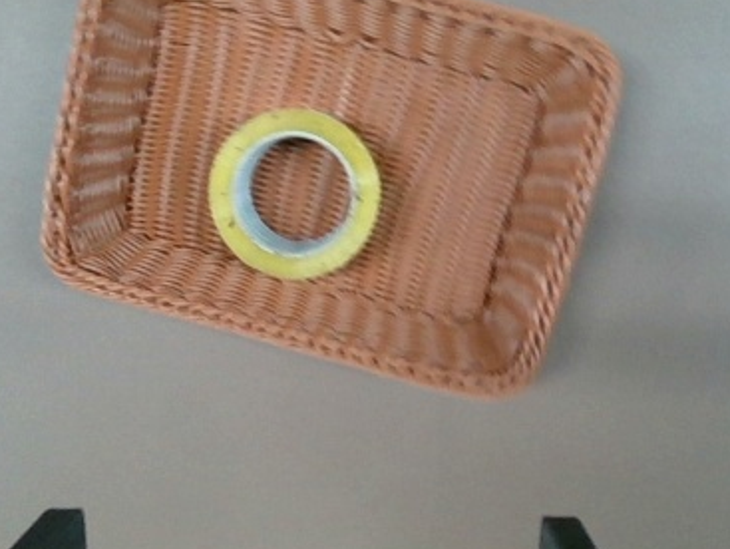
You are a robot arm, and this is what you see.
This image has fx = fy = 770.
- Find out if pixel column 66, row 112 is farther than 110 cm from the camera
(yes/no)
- No.
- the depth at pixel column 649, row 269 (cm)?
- 55.9 cm or so.
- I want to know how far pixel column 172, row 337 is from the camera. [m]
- The depth is 0.586 m.
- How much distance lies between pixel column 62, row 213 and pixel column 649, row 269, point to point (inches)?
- They're about 16.2 in apart.
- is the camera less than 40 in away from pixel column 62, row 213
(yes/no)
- Yes.
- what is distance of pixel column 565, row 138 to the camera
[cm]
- The depth is 50.8 cm.
